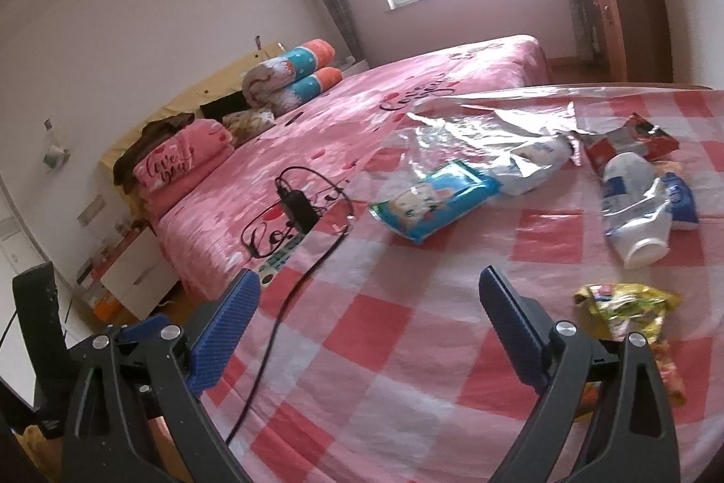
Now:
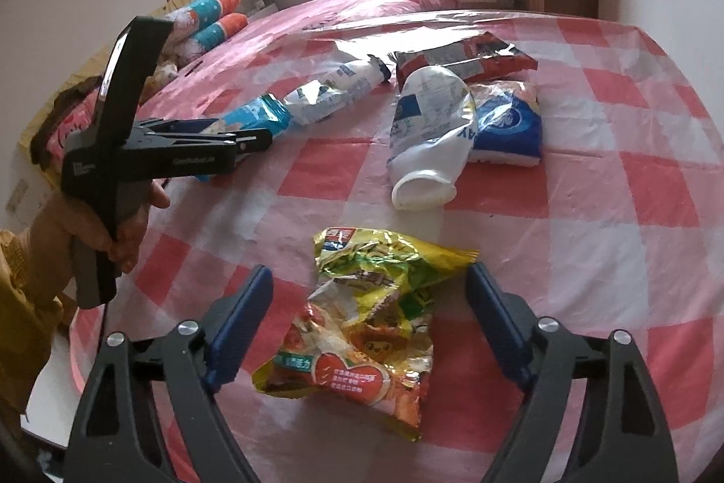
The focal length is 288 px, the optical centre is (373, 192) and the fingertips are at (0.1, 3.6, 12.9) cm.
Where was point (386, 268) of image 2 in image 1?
[655, 307]
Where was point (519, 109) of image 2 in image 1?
[681, 186]
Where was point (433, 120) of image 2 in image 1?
[636, 198]
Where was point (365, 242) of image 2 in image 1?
[627, 293]
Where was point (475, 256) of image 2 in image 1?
[680, 295]
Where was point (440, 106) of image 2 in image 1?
[640, 186]
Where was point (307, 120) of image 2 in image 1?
[519, 191]
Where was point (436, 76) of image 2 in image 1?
[635, 162]
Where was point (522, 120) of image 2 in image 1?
[685, 195]
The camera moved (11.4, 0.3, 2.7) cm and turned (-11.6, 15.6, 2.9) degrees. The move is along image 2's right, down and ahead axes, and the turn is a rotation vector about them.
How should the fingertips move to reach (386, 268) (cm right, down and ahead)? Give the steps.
In image 1: (655, 307)
Lens distortion: too large to triangulate
Depth by eye: about 10.3 cm
Right of the camera = (x - centre x) * depth / focal length = (386 - 373) * 10.3 / 288 = 0.5 cm
Down from the camera = (y - centre y) * depth / focal length = (268 - 192) * 10.3 / 288 = 2.7 cm
Offset = (right, down, depth) - fingertips = (0.5, 2.7, 10.3) - (0.1, 3.6, 12.9) = (0.4, -0.9, -2.6) cm
Between the fingers? maybe
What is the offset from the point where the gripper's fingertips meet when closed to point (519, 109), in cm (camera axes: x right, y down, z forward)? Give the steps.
In image 1: (681, 186)
Lens distortion: too large to triangulate
Depth by eye: about 15.4 cm
Right of the camera: about 8.9 cm
Down from the camera: about -5.0 cm
Offset = (right, down, depth) - fingertips = (8.9, -5.0, 15.4) - (0.1, 3.6, 12.9) = (8.8, -8.6, 2.5) cm
Between the fingers? no
